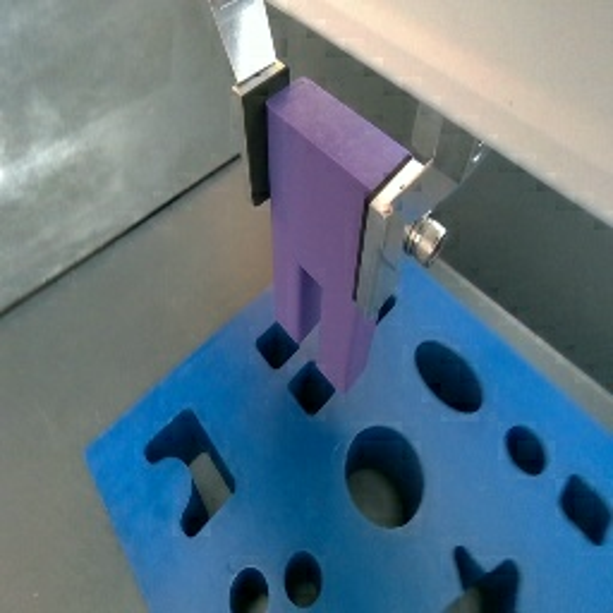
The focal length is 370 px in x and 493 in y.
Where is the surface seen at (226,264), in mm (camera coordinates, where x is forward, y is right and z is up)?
(347, -68, 29)

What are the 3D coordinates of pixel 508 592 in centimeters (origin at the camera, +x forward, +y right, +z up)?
(18.5, 10.4, -10.7)

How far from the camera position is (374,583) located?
178 millimetres

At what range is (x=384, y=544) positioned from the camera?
0.186m

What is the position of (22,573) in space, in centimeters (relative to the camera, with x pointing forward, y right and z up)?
(22.5, -16.8, -12.2)

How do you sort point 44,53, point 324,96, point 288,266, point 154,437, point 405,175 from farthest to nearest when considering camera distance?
point 44,53
point 154,437
point 288,266
point 324,96
point 405,175

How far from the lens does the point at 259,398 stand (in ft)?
0.740

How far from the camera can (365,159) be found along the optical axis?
11.5cm

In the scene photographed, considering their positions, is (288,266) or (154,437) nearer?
(288,266)

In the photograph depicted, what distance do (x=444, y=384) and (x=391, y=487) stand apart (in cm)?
6.5

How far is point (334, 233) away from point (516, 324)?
0.250 m

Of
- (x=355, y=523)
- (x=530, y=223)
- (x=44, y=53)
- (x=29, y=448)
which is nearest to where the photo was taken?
(x=355, y=523)

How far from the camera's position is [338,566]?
18.2cm

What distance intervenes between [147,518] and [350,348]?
0.416 ft

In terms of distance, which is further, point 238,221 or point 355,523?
point 238,221

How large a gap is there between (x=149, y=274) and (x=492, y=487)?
0.296m

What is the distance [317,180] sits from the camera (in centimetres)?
12.8

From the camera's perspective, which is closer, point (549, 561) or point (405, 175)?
point (405, 175)

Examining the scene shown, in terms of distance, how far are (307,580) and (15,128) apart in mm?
363

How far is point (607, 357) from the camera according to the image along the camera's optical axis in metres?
0.277

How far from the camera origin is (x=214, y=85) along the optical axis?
1.355 feet

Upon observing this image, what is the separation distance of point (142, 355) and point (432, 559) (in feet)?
0.767

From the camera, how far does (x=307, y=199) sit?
0.137 meters
